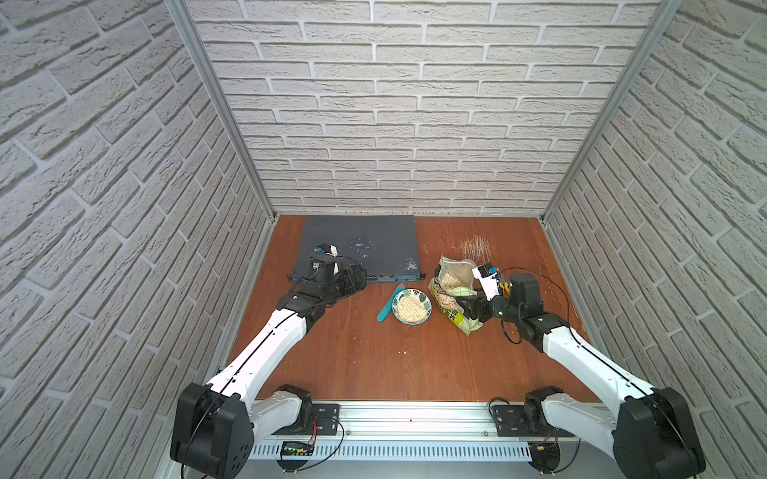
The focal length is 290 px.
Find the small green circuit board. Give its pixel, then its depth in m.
(289, 448), 0.736 m
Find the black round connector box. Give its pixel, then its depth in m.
(546, 456), 0.713 m
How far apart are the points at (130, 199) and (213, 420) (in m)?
0.473
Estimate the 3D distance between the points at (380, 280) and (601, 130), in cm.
87.4
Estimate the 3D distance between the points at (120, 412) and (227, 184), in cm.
64.9
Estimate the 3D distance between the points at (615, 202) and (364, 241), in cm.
82.5
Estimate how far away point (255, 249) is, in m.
1.159
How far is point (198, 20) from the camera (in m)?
0.744
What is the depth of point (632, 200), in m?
0.819
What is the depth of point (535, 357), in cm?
86.7
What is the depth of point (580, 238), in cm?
105.9
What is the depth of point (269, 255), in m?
1.101
